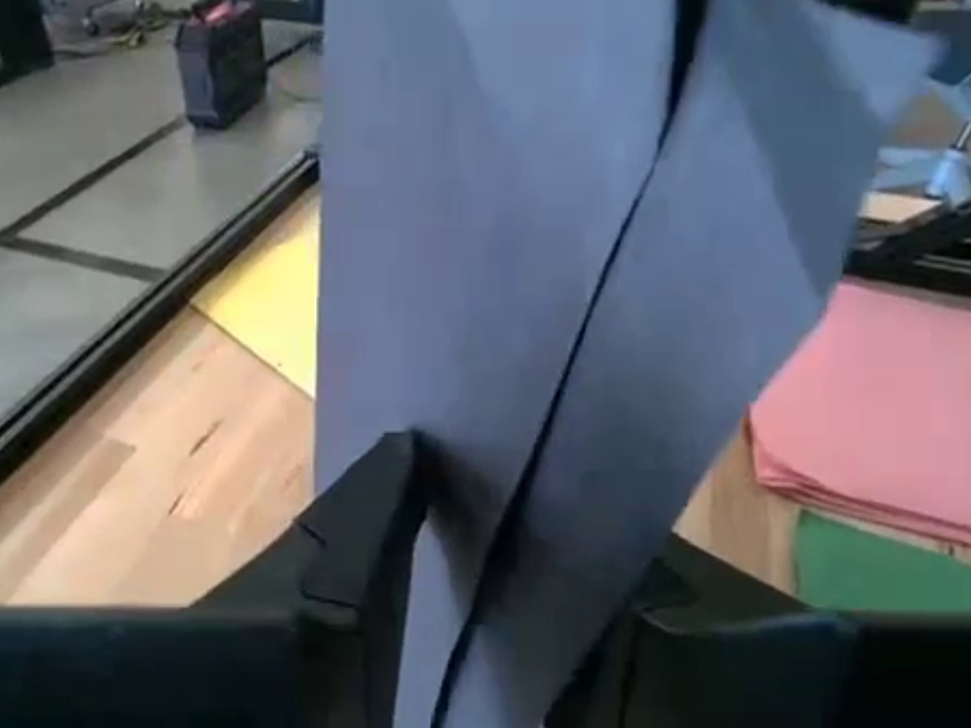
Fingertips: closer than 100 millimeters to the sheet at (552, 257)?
Yes
